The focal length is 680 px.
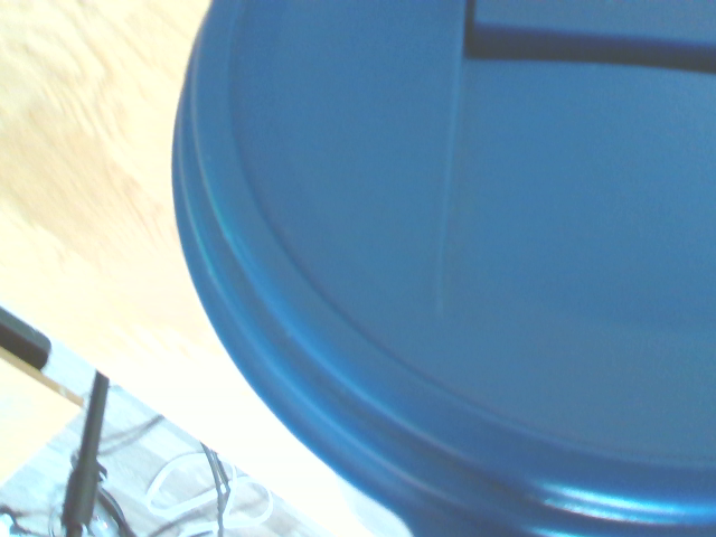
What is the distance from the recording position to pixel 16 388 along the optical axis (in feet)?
1.81

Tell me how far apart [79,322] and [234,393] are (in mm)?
105

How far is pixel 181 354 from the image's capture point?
418 mm

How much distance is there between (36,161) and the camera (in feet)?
1.12

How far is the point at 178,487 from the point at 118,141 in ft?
4.16

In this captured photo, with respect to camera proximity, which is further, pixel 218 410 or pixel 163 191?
pixel 218 410

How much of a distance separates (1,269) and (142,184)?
0.09 meters

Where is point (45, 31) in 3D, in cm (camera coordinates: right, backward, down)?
(-14.4, -31.3, -10.5)

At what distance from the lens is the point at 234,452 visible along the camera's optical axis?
0.47m

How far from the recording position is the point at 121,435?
1.37 m

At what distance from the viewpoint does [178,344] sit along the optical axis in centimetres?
41.4

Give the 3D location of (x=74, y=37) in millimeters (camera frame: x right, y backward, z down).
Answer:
(-132, -317, -104)

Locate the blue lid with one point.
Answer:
(470, 256)

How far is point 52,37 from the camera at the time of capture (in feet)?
1.03

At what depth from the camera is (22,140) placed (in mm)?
335

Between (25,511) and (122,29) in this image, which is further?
(25,511)

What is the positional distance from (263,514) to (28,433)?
1.03 metres

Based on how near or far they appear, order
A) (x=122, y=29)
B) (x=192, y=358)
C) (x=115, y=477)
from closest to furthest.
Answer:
(x=122, y=29)
(x=192, y=358)
(x=115, y=477)
